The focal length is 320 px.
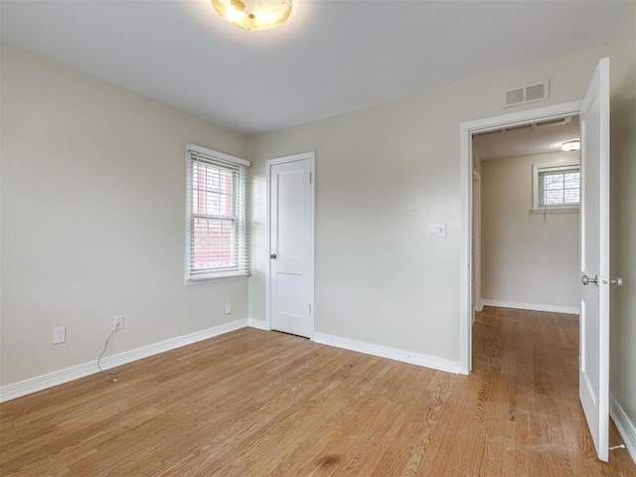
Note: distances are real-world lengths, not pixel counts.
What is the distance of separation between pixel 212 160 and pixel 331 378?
265cm

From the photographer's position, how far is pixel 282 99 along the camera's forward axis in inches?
121

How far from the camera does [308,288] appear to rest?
12.0 feet

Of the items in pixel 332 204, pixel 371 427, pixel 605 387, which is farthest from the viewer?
pixel 332 204

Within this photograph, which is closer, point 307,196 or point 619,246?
point 619,246

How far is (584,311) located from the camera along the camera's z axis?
2.06 metres

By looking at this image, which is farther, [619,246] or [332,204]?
[332,204]

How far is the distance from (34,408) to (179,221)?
1.84 meters

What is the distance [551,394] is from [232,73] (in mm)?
3454

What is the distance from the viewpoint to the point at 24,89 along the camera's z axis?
7.52 ft

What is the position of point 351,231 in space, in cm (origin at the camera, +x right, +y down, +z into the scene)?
(35, -8, 333)

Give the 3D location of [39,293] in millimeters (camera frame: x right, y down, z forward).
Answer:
(-2074, 410, 2373)

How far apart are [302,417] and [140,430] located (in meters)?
0.96

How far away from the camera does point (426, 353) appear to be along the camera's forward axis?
9.46ft

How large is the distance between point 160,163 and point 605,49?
147 inches

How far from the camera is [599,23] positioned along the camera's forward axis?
1.99 m

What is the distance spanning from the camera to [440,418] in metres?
2.02

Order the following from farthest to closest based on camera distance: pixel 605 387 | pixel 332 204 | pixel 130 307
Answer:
pixel 332 204 > pixel 130 307 > pixel 605 387

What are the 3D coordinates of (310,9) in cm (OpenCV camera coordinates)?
(-4, -133, 186)

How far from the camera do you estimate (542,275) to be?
5117 mm

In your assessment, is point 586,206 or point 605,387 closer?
point 605,387

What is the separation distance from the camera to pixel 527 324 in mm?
4281

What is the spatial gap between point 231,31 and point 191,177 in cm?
173
